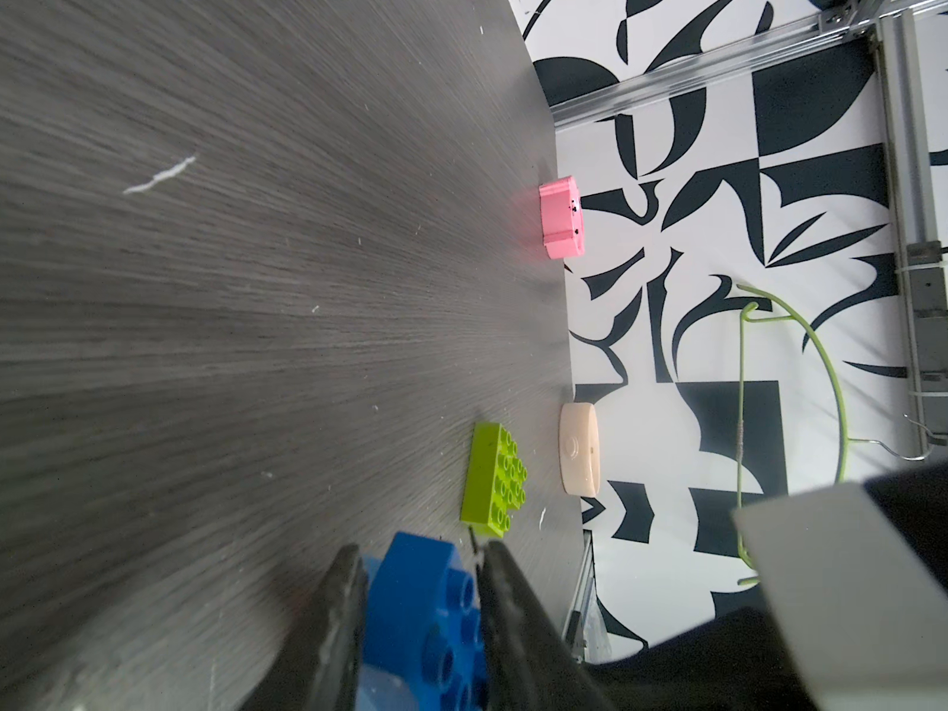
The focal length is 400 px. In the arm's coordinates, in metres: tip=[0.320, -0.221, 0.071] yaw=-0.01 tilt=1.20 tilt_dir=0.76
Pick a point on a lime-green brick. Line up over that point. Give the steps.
Lime-green brick: at (494, 487)
Going straight down, the gripper lands at: (416, 566)
Gap right in the picture ≈ 0.168 m
Gap up in the picture ≈ 0.002 m
Picture right, in the arm's axes = (cos(yaw), sin(yaw)) = (cos(-0.01), sin(-0.01)) = (1.000, -0.010)
Picture up, in the arm's axes = (-sin(yaw), cos(yaw)) = (0.010, 1.000)
Move = gap right × picture right + gap up × picture up = 0.168 × (1.000, -0.010) + 0.002 × (0.010, 1.000) = (0.168, 0.000) m
Target = tip + move = (0.320, -0.221) + (0.168, 0.000) = (0.488, -0.221) m
Length of the move = √(0.168² + 0.000²) = 0.168 m
Lined up already (within 0.02 m)? 0.168 ≥ 0.02, so no
